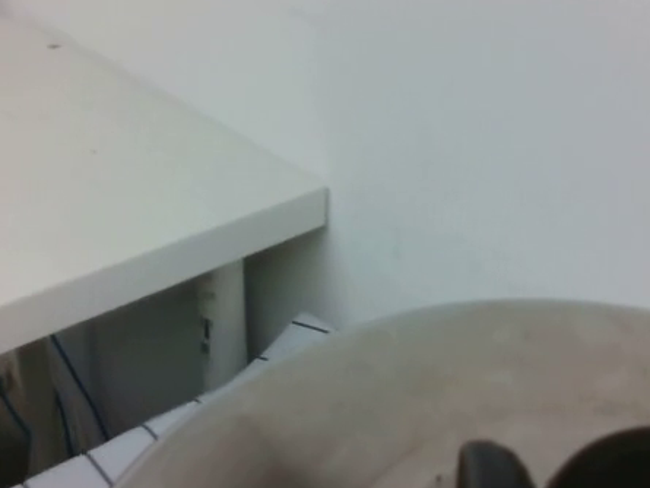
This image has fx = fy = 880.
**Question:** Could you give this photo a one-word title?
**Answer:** Corner

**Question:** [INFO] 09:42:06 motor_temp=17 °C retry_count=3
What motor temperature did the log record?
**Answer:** 17 °C

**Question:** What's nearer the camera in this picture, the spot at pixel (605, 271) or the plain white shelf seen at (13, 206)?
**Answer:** the spot at pixel (605, 271)

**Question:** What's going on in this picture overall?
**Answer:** A white, flat surface like a desk or shelf juts in from the left against a pale wall, with some dark cables hanging beneath it. In the foreground there is a large, rounded beige shape, with dark gripper-like parts at the bottom edge. A white strip with black lines runs between them.

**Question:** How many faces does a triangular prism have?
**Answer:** A triangular prism has five faces: two triangles and three quadrilaterals.

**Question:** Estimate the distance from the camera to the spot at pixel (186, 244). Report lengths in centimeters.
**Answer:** about 58.7 centimetres

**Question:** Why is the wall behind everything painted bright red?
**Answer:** The wall isn't red; it's a plain, pale white.

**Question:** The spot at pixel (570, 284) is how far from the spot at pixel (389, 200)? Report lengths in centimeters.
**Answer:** about 14.4 centimetres

